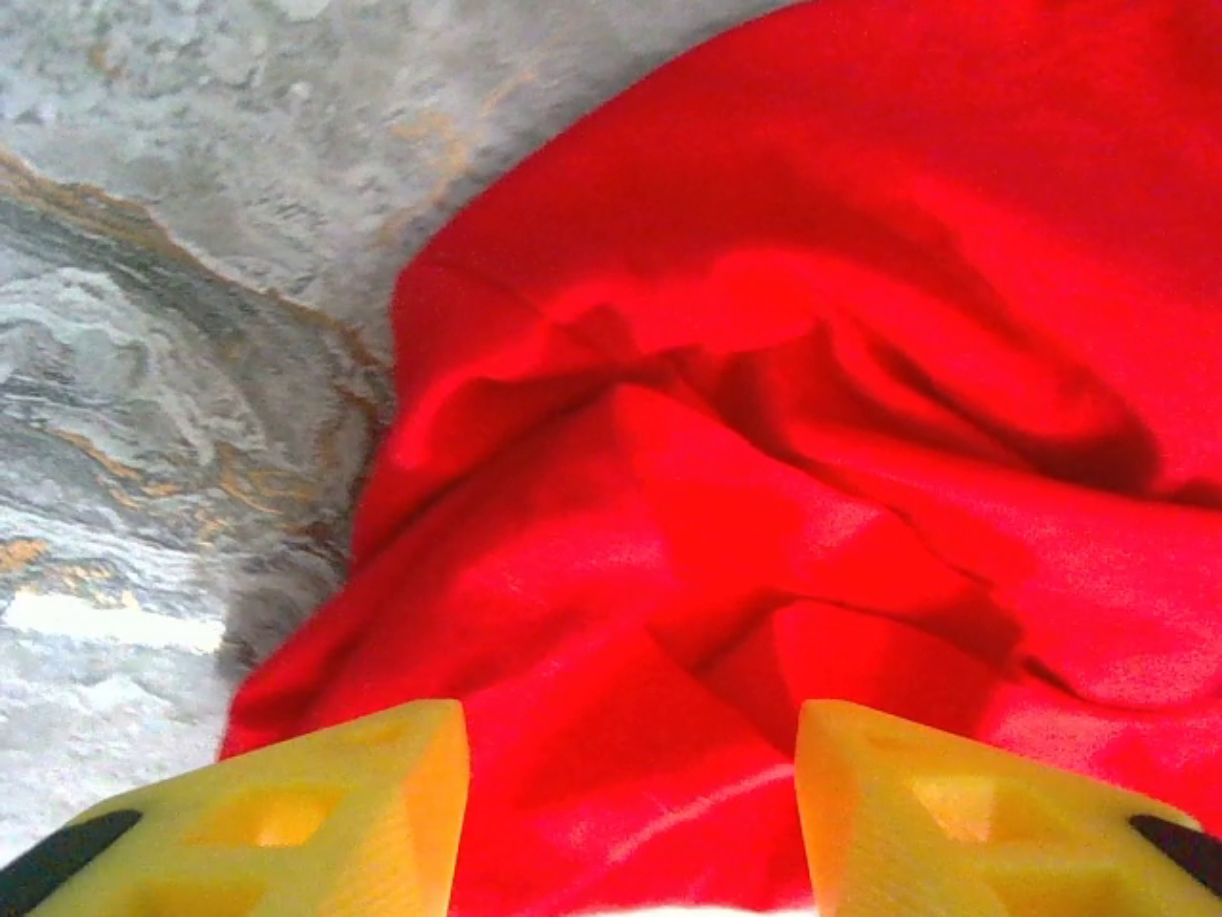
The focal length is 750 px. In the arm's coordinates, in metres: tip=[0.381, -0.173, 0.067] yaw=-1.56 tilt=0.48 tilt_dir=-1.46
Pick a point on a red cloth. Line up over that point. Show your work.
Red cloth: pixel (812, 377)
Spot straight below the gripper: (565, 648)
Error right in the image ≈ 0.046 m
Error up in the image ≈ 0.034 m
Image right, in the arm's axes = (cos(yaw), sin(yaw)) = (cos(-1.56), sin(-1.56)) = (0.011, -1.000)
Image up, in the arm's axes = (-sin(yaw), cos(yaw)) = (1.000, 0.011)
Move = error right × image right + error up × image up = 0.046 × (0.011, -1.000) + 0.034 × (1.000, 0.011) = (0.035, -0.046) m
Target = tip + move = (0.381, -0.173) + (0.035, -0.046) = (0.416, -0.219) m
Distance to move = √(0.035² + (-0.046)²) = 0.058 m
Already lined up (within 0.02 m)? 0.058 ≥ 0.02, so no
